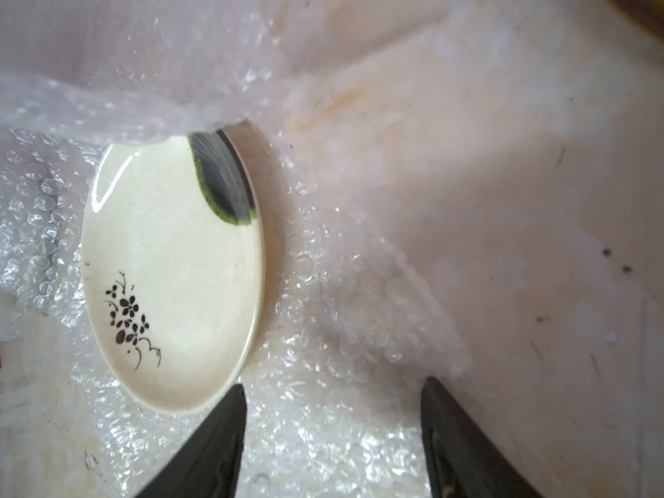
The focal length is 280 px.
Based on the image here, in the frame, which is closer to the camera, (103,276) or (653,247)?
(653,247)

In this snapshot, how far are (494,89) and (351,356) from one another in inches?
4.01

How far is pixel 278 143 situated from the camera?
0.430 ft

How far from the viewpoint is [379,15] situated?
0.360 feet

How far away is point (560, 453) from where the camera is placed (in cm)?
8.2

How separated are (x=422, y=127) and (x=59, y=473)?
1.260 feet

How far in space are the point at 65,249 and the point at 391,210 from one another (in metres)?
0.30

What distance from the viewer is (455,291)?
0.10 metres

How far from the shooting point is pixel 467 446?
0.07 metres

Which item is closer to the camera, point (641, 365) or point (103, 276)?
point (641, 365)

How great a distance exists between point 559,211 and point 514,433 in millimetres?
64

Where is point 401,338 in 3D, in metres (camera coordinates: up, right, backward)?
(-0.031, 0.026, -0.104)

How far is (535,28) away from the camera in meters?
0.09

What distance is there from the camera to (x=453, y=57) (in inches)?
3.82

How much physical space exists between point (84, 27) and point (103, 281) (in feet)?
0.72

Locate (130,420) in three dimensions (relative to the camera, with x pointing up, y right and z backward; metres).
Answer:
(-0.109, -0.138, -0.187)

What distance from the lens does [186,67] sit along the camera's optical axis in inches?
6.53

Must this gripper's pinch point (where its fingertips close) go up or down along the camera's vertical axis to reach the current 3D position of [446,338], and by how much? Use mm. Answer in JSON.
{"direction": "up", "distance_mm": 21}

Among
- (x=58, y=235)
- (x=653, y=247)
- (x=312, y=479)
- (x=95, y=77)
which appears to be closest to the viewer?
(x=653, y=247)

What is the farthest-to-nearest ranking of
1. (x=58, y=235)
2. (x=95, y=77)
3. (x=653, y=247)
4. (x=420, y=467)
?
(x=58, y=235), (x=95, y=77), (x=420, y=467), (x=653, y=247)

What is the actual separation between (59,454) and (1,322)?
14.4 cm

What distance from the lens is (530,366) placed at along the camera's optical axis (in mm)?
86

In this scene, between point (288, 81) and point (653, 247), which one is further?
point (288, 81)

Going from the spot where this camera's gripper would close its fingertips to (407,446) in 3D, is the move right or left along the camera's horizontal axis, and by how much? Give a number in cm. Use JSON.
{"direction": "right", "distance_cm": 2.9}

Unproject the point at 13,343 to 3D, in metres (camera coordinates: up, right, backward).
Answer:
(-0.102, -0.367, -0.312)

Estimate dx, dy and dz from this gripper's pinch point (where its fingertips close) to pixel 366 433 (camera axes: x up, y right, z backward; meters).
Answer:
(-0.017, 0.015, -0.014)

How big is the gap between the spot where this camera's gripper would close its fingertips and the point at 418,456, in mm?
38
